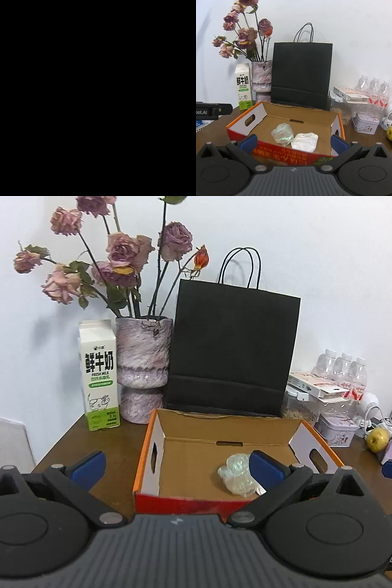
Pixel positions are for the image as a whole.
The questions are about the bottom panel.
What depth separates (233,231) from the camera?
0.454m

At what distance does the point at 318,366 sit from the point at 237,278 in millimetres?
323

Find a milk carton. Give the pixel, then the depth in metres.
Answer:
[98,379], 0.428 metres

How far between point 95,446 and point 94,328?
240 millimetres

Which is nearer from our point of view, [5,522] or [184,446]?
[5,522]

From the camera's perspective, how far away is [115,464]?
14.57 inches

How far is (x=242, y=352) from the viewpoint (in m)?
0.454

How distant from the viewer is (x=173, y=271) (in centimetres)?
49.4

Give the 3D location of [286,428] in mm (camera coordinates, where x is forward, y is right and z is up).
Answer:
(473, 204, -81)

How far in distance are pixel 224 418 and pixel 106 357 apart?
267 millimetres

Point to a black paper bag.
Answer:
[230, 355]

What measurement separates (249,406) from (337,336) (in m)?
0.348

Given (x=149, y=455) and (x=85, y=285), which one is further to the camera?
(x=85, y=285)

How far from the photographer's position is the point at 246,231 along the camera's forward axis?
45.1 cm

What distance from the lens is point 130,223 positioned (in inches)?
17.50

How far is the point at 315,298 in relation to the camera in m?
0.505

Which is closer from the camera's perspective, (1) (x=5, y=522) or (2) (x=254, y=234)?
(1) (x=5, y=522)

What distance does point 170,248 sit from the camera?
0.320m

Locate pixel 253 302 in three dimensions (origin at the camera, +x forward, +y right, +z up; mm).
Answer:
(418, 118, 180)
